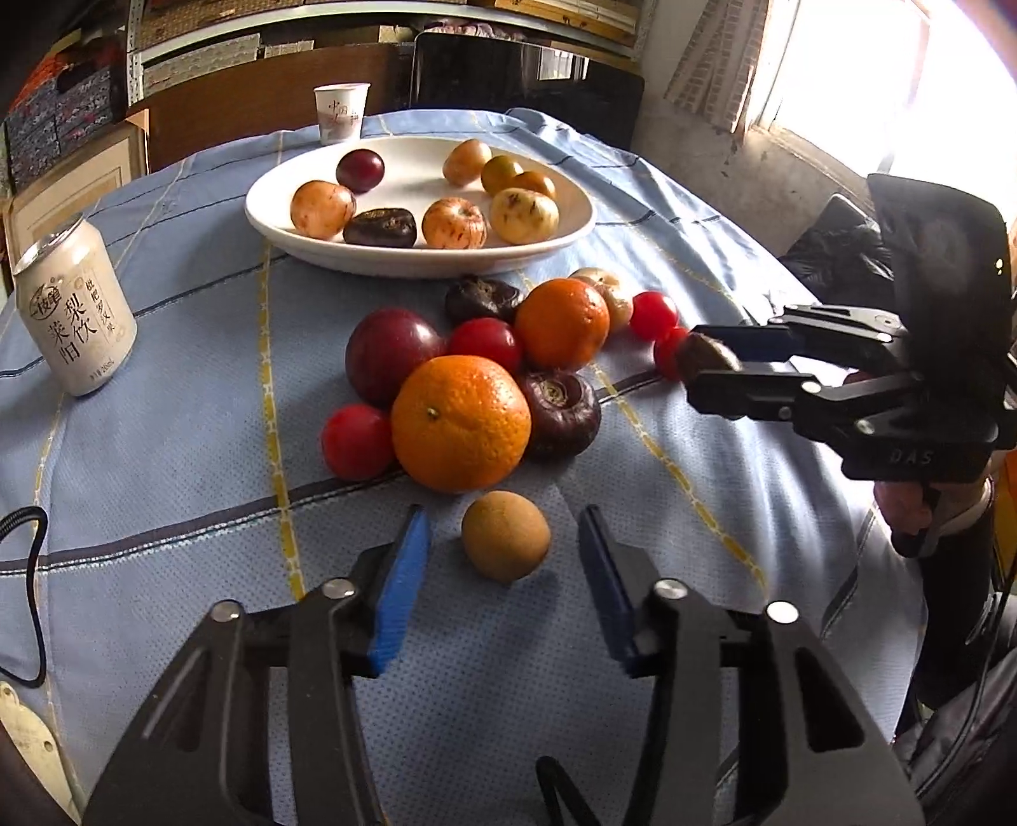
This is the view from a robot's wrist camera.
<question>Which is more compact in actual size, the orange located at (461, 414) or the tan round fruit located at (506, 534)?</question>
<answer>the tan round fruit</answer>
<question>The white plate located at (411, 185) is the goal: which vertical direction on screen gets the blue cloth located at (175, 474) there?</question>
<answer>up</answer>
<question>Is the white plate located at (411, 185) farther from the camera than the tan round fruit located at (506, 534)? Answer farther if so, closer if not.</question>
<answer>farther</answer>
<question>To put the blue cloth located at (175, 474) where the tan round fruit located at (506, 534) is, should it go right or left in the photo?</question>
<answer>right</answer>
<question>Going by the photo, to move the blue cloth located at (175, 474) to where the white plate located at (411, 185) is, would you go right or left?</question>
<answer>right</answer>
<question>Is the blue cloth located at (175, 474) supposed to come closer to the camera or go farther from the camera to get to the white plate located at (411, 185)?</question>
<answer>farther</answer>
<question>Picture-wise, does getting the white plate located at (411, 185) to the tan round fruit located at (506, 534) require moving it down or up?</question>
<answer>down</answer>
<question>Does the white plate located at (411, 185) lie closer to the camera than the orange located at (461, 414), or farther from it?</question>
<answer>farther</answer>
